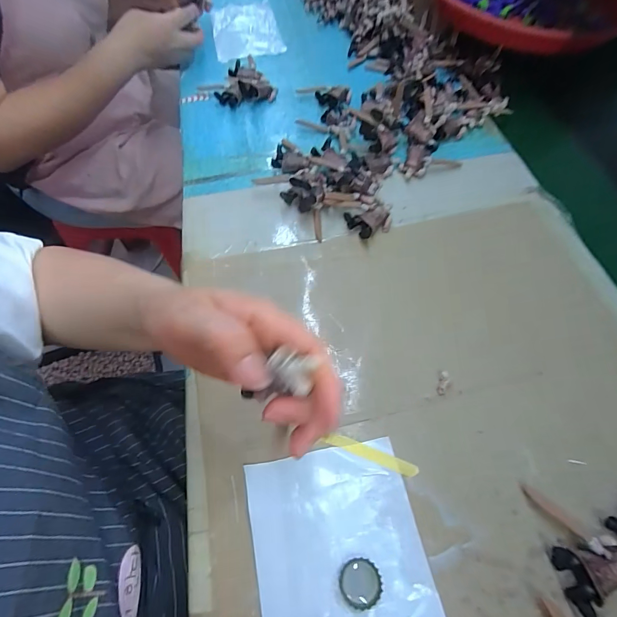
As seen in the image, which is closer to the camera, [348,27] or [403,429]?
[403,429]

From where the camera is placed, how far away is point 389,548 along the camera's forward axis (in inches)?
9.95

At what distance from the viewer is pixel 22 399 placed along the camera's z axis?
0.757ft

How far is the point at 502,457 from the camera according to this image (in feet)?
0.934

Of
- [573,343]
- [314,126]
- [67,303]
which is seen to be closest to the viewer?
[67,303]

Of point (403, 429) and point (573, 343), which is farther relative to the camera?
point (573, 343)

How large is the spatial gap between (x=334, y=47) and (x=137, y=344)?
0.588 metres

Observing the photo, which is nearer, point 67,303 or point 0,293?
point 0,293

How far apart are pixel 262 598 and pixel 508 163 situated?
51.4cm

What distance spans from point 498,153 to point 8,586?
1.917 ft

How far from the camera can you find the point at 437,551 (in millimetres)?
256

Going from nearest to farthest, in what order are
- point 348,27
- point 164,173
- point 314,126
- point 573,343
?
point 573,343
point 314,126
point 348,27
point 164,173

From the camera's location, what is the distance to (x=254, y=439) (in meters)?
0.291

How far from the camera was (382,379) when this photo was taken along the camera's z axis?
1.044 feet

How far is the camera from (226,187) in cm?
44.2

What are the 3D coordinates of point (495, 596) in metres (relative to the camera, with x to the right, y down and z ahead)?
(0.128, 0.197, 0.241)

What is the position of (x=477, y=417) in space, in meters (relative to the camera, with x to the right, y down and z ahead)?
(0.143, 0.093, 0.299)

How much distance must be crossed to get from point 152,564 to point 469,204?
0.497 m

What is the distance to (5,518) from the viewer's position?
7.34 inches

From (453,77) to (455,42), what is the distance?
0.052 m

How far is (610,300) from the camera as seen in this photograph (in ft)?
1.149

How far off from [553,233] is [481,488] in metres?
0.285

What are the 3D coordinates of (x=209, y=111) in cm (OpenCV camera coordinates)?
(-14.7, -29.2, 52.2)
